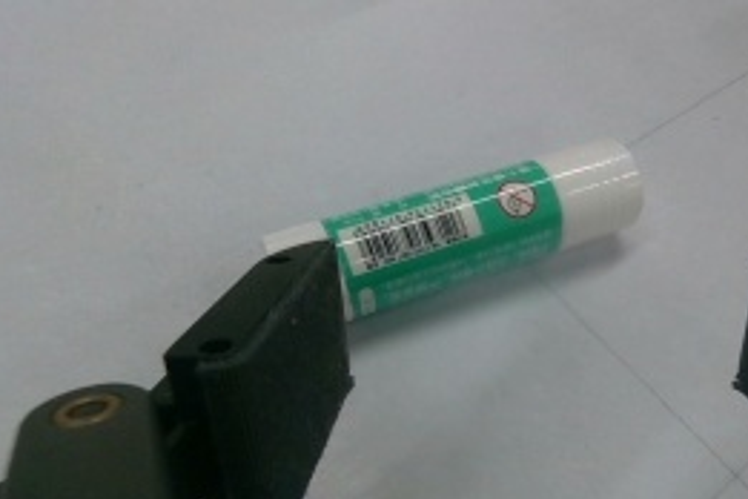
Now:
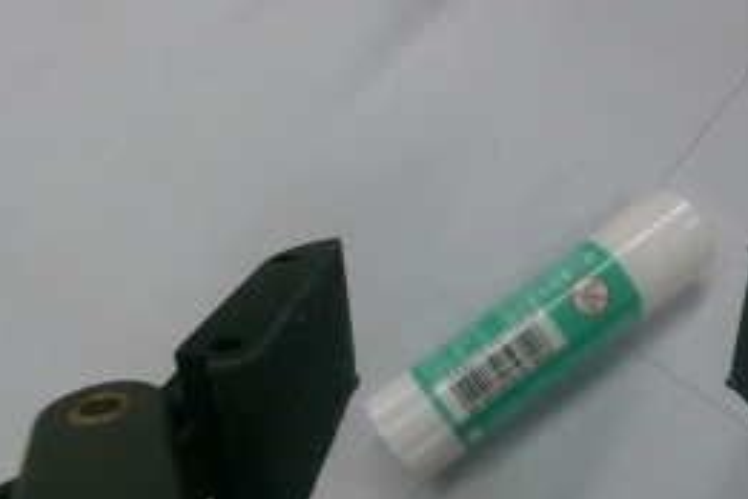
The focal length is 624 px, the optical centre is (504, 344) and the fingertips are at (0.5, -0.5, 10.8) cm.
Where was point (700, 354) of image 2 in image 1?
[612, 308]
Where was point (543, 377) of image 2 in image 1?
[451, 262]
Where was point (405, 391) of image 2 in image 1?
[308, 234]
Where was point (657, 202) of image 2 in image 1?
[604, 147]
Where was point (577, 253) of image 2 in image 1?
[516, 166]
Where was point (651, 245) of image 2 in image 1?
[587, 180]
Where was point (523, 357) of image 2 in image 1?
[437, 234]
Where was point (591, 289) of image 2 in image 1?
[519, 193]
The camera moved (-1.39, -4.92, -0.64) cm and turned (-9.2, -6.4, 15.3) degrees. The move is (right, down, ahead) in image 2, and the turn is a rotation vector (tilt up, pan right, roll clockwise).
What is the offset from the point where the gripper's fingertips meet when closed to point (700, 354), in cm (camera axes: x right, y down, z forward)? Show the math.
In image 1: (612, 308)
Lens distortion: small
Without the rotation = (612, 308) rotated by (9.2, 6.4, -15.3) degrees = (661, 166)
Parallax in y = 166 − 354 = -188 px
Pixels from centre = 166 − 344 = -178 px
Depth = (focal length × move down − pixels from centre × move ahead) ÷ parallax = (624 × (-4.92) − (-178) × (-0.64)) ÷ (-188) = (-3070.08 − 113.92) ÷ (-188) = -3184 ÷ (-188) = 16.9 cm
Right of the camera = (x − centre x) × depth ÷ focal length = (700 − 504) × 16.9 ÷ 624 = 5.3 cm
Down from the camera = (y − centre y) × depth ÷ focal length = (354 − 344) × 16.9 ÷ 624 = 0.3 cm
From the fingertips = (right, down, depth) − fingertips = (5.3, 0.3, 16.9) − (0.5, -0.5, 10.8) = (4.8, 0.8, 6.1) cm
Between the fingers? no
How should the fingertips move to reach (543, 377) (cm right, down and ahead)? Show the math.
In image 1: (451, 262)
Lens distortion: small
Without the rotation = (451, 262) rotated by (9.2, 6.4, -15.3) degrees = (486, 167)
Parallax in y = 167 − 377 = -210 px
Pixels from centre = 167 − 344 = -177 px
Depth = (focal length × move down − pixels from centre × move ahead) ÷ parallax = (624 × (-4.92) − (-177) × (-0.64)) ÷ (-210) = (-3070.08 − 113.28) ÷ (-210) = -3183.36 ÷ (-210) = 15.2 cm
Right of the camera = (x − centre x) × depth ÷ focal length = (543 − 504) × 15.2 ÷ 624 = 0.9 cm
Down from the camera = (y − centre y) × depth ÷ focal length = (377 − 344) × 15.2 ÷ 624 = 0.8 cm
From the fingertips = (right, down, depth) − fingertips = (0.9, 0.8, 15.2) − (0.5, -0.5, 10.8) = (0.4, 1.3, 4.4) cm
Between the fingers? no
